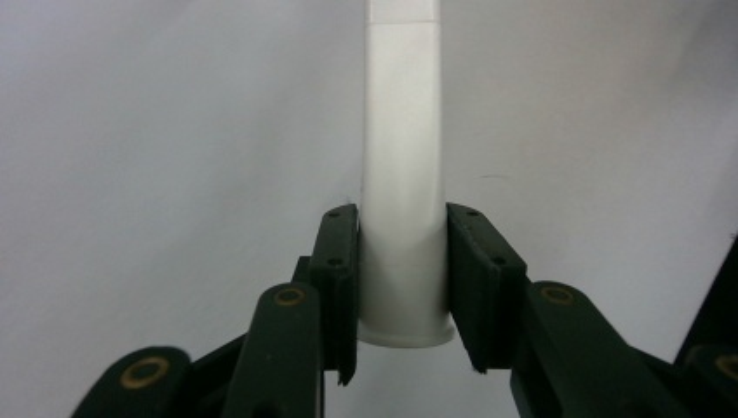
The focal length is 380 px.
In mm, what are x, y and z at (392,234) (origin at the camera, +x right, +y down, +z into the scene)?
(5, 5, 76)

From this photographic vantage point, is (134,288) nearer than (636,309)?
Yes

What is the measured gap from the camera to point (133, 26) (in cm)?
15.8

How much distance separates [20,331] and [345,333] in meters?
0.141

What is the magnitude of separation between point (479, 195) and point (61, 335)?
176mm

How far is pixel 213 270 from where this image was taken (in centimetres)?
14.9

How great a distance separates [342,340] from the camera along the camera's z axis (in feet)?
0.212

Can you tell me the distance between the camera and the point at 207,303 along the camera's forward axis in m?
0.147

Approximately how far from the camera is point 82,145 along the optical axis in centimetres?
14.7

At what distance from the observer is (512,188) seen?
0.180m

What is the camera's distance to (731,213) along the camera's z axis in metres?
0.202

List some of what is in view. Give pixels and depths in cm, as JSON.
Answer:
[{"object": "barrel", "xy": [402, 216], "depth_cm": 7.6}]

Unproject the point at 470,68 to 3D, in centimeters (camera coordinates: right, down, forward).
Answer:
(5.0, -6.9, 18.6)

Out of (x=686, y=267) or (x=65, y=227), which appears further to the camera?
(x=686, y=267)

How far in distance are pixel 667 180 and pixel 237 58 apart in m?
0.224

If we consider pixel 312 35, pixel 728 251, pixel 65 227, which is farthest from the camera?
pixel 728 251

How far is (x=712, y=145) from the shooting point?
0.679 ft

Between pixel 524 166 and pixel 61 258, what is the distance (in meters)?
0.199
